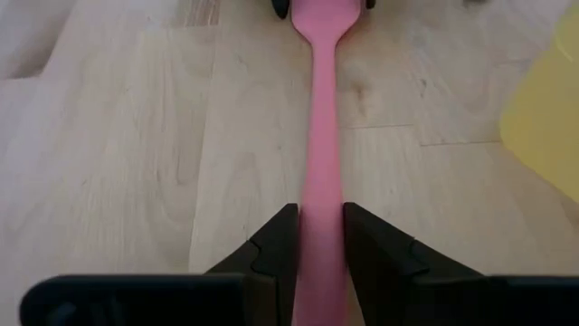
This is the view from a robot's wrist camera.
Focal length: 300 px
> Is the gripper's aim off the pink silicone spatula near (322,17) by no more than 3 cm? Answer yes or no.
No
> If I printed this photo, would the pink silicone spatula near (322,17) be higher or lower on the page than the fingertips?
Higher
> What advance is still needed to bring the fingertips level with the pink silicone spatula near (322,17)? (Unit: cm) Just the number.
7.2
